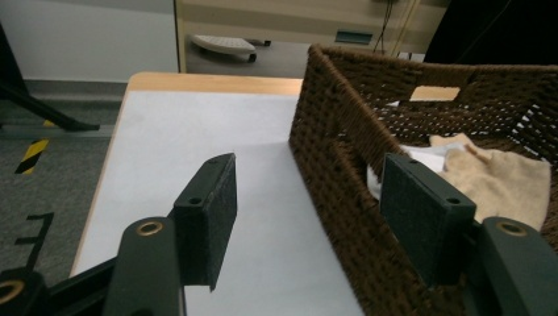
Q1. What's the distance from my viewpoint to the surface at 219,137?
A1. ~13.7 inches

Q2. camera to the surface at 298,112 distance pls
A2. ~12.9 inches

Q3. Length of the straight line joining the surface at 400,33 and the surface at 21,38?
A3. ~72.2 inches

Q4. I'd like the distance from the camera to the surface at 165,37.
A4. ~51.9 inches

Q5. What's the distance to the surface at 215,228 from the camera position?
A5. ~3.0 inches

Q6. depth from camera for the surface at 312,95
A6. ~11.3 inches

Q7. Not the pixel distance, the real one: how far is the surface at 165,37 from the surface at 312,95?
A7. ~50.2 inches

